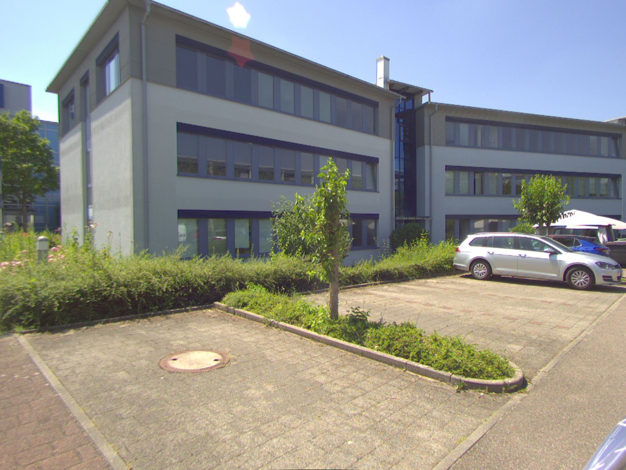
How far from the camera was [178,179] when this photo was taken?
14814mm

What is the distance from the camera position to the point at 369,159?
22319mm

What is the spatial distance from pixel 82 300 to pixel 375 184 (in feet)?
62.8

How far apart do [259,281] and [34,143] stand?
3433cm

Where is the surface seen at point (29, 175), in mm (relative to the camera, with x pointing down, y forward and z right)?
(-4929, 33651, -24238)

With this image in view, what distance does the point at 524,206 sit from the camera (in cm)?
1383

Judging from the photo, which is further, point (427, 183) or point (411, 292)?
point (427, 183)

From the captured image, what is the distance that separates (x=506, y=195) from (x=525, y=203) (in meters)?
15.3

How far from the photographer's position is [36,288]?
5.49 meters

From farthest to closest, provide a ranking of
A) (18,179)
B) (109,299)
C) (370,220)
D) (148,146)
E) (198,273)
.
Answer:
(18,179)
(370,220)
(148,146)
(198,273)
(109,299)

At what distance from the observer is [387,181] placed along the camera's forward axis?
23363 millimetres

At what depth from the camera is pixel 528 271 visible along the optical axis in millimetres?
11228

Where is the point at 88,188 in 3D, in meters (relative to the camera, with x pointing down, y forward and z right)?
(-2.23, 19.54, -11.20)

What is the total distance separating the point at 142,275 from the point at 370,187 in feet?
57.3

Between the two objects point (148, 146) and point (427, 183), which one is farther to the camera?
point (427, 183)

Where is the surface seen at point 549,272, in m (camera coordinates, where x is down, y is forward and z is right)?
(1.03, 10.89, 6.69)

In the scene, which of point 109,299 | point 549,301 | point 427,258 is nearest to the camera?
point 109,299

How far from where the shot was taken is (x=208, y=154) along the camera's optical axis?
15.9 metres

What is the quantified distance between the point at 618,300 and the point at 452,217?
713 inches

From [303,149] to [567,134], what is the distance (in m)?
22.5

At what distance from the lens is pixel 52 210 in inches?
1641

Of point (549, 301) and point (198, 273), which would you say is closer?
point (198, 273)

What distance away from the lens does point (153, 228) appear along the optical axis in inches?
561
